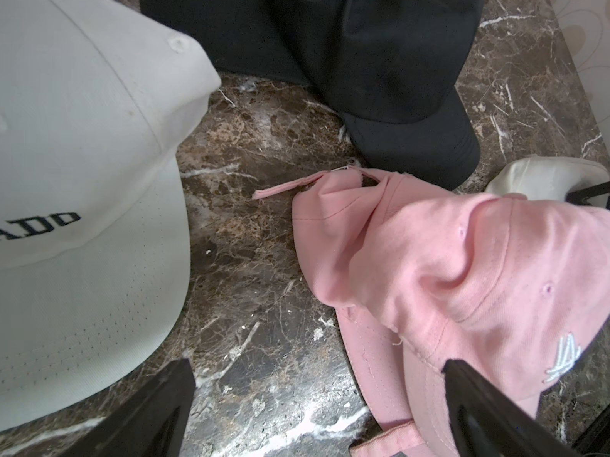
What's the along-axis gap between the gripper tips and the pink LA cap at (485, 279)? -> 40 mm
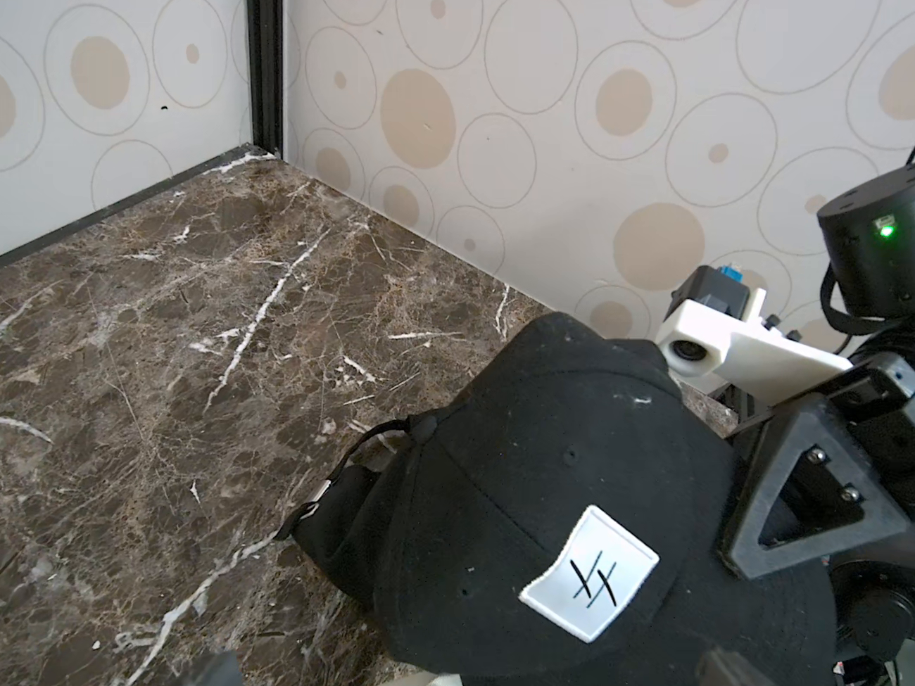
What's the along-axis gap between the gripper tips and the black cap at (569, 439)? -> 110 mm
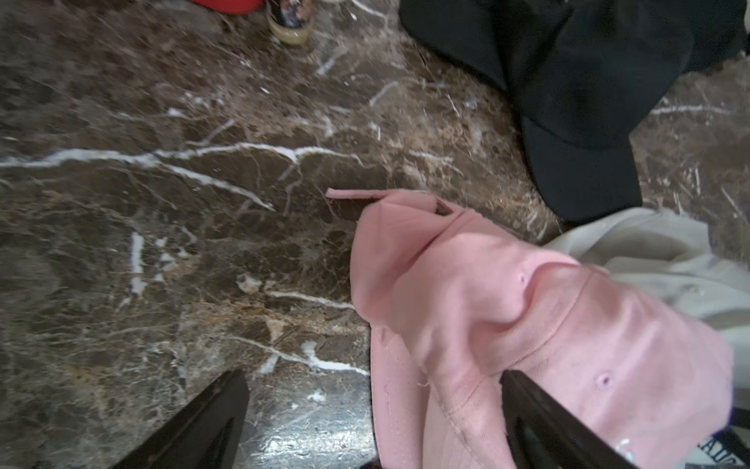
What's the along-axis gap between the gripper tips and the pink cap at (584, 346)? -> 25 mm
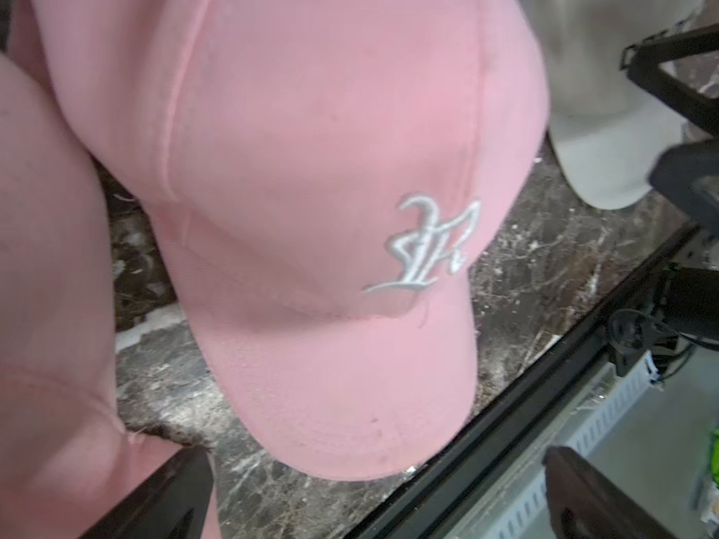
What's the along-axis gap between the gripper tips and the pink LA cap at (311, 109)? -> 27 mm
